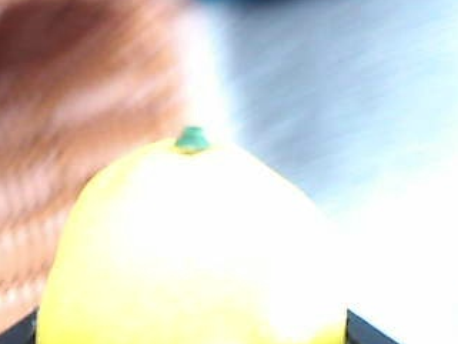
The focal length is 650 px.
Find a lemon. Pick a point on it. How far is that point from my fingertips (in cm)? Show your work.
Where the fingertips would meet: at (188, 320), depth ≈ 13.3 cm
Lemon: at (193, 327), depth ≈ 8.9 cm
Ahead = object depth - fingertip depth = 8.9 - 13.3 = -4.4 cm
Right of the fingertips ≈ 0.1 cm
Down from the fingertips ≈ -0.8 cm
Straight-line distance = sqrt(ahead^2 + right^2 + down^2) = sqrt((-4.4)^2 + 0.1^2 + (-0.8)^2) = 4.5 cm
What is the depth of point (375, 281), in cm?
35.2
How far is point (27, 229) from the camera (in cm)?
24.2
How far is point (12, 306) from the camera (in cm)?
24.3
